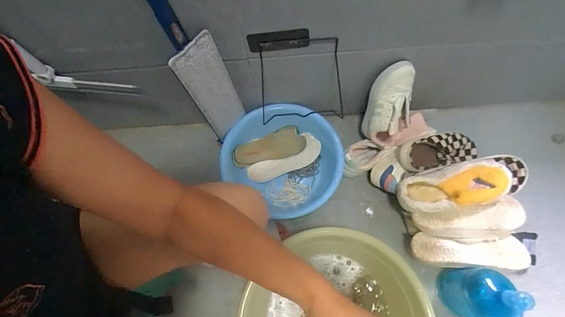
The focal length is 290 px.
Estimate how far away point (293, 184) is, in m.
0.817
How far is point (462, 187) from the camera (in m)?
0.657
